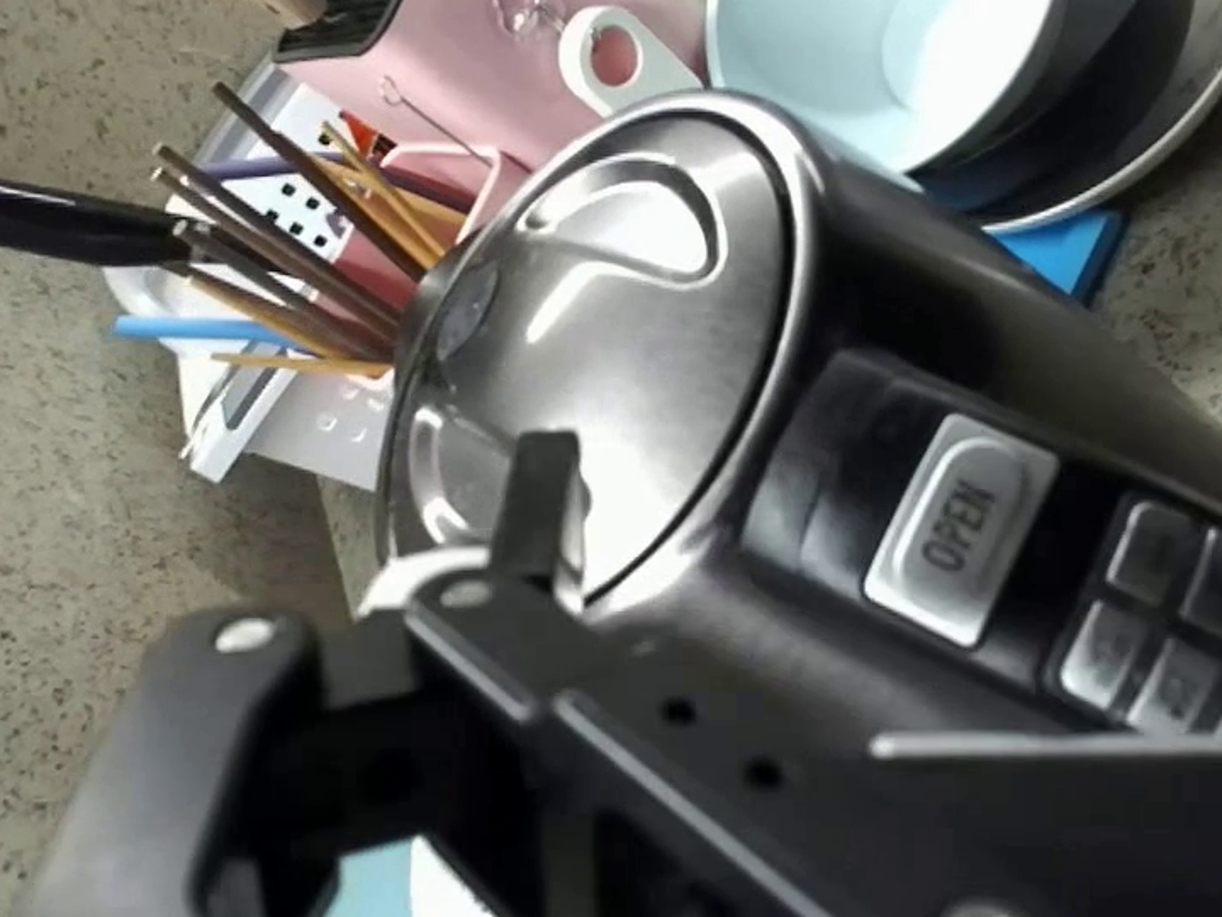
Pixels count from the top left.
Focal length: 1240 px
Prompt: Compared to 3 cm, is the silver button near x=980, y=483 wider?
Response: No.

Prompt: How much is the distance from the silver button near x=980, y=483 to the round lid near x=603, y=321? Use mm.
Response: 76 mm.

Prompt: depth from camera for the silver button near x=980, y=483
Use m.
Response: 0.171 m.

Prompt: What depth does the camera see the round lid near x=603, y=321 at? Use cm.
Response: 21.8 cm.

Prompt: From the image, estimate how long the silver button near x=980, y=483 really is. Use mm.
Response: 29 mm.

